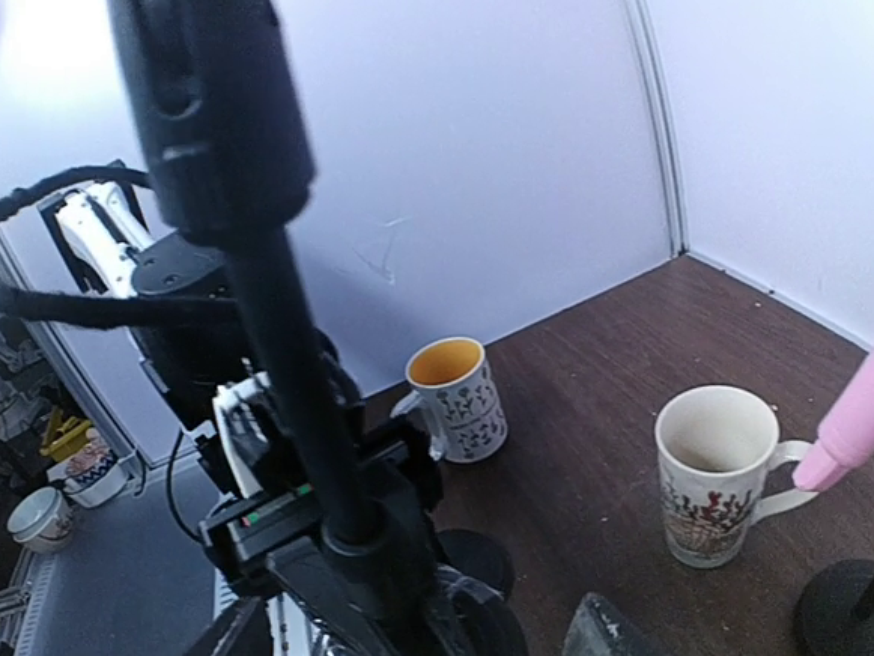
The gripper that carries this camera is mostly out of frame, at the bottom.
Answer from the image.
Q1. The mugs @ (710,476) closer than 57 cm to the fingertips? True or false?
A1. True.

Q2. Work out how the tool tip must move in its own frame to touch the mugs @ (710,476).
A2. 19.6 cm to the right, 10.4 cm down, 17.0 cm forward.

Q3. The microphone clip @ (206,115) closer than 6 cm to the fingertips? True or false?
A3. False.

